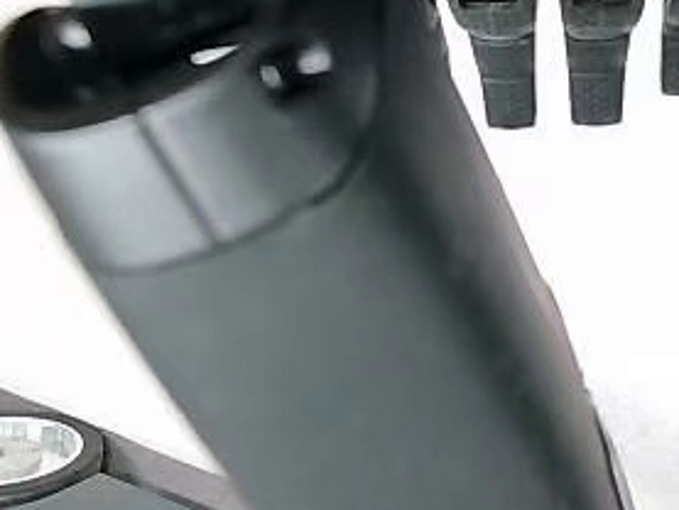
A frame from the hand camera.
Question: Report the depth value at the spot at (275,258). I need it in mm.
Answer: 63 mm

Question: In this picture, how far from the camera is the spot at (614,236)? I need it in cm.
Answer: 55.1 cm

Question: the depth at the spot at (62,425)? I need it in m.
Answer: 0.877 m

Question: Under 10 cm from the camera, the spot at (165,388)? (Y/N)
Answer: Y

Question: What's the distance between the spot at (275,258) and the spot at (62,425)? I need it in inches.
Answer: 34.5 in

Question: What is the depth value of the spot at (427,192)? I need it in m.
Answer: 0.067 m

